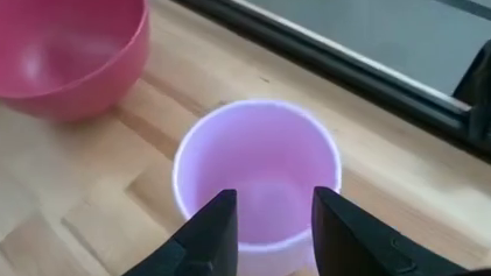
**Question:** To get the tool pointing straight at the dark pink bowl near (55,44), which way do I go and by how much? Roughly is fine. Write numbers in words.
**Answer:** Seven inches to the left, one inch up.

**Question:** What lateral correction lines the TCP up with the black frame rail near (471,127)? Roughly is fine. Write numbers in words.
**Answer:** Six inches to the right.

**Question:** How close are the fingertips to the pink cup, distance-wise? Roughly is fine. Write numbers in words.
**Answer:** Five inches.

**Question:** By how much should the gripper move forward to bring its tips level with the dark pink bowl? Roughly is fine. Write numbers in words.
**Answer:** Ten inches.

